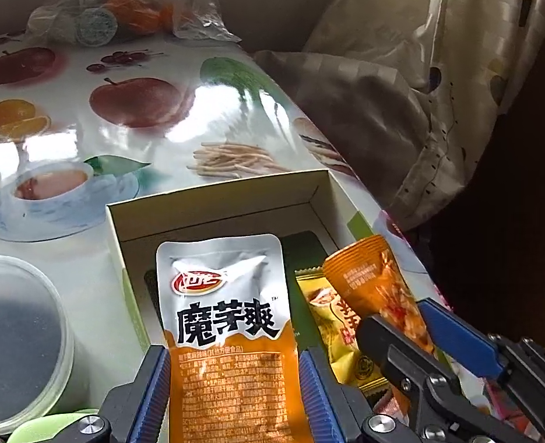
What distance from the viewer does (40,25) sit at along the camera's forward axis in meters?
0.293

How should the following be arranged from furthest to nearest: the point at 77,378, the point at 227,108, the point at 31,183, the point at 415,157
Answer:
the point at 415,157 → the point at 227,108 → the point at 31,183 → the point at 77,378

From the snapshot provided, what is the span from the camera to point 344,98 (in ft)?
1.772

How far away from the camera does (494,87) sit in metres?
0.477

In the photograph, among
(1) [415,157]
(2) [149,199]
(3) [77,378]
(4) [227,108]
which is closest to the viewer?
(3) [77,378]

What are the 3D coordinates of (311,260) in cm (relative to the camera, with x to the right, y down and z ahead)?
(2.6, 2.5, 23.2)

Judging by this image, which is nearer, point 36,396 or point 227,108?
point 36,396

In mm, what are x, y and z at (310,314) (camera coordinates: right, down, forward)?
(23, 54, 207)

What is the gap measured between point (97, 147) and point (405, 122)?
0.485 metres

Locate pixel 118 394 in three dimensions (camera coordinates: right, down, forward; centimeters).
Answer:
(-4.1, 4.6, 8.1)

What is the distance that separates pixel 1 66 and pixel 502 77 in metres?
0.684

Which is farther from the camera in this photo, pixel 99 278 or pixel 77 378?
pixel 99 278

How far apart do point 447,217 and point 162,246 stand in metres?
0.789

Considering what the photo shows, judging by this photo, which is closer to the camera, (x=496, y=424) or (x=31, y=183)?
(x=496, y=424)

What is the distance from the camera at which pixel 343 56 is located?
596mm

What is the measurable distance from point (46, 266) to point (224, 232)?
11.0 cm

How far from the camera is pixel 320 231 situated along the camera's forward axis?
0.250 metres

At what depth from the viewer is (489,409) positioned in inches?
8.16

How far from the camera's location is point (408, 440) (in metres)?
0.067

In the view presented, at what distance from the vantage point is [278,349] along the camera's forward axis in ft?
0.408

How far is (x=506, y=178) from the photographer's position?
0.665 m

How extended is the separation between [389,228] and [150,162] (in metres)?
0.191

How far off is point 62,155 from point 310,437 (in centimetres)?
23.8
